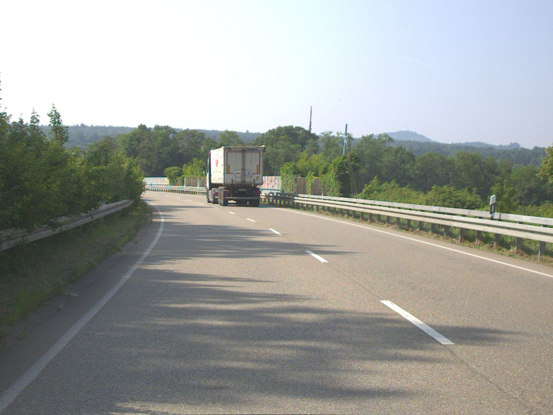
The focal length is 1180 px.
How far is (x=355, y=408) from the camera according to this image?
26.7 feet

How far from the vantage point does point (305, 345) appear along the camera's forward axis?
444 inches

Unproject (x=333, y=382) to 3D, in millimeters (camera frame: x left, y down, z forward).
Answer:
(-442, 1353, 9243)

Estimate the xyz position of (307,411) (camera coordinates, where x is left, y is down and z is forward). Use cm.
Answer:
(-21, 138, 807)

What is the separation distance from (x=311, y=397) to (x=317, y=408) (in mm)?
428

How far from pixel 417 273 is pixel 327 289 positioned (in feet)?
13.7

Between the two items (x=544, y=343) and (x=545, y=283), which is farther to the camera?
(x=545, y=283)

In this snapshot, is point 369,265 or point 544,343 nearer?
point 544,343

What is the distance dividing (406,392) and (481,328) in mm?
4271

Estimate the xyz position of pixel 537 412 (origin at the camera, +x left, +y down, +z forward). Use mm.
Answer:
(-1765, 1377, 8040)

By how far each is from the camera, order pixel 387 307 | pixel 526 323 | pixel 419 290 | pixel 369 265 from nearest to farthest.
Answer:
pixel 526 323 → pixel 387 307 → pixel 419 290 → pixel 369 265

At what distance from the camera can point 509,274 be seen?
21011 millimetres

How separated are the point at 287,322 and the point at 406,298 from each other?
3.23 meters

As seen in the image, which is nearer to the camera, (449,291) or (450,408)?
(450,408)

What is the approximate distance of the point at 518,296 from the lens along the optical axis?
16.6 m

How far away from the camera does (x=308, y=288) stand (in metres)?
17.5

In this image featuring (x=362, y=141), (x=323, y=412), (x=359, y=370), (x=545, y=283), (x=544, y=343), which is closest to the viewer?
(x=323, y=412)

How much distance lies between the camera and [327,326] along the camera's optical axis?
12.8 meters

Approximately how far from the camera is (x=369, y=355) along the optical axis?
10679mm

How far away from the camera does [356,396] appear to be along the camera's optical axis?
28.4 ft

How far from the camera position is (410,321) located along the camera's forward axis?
526 inches

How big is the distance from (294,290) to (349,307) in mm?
2473

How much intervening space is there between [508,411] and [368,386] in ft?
4.32
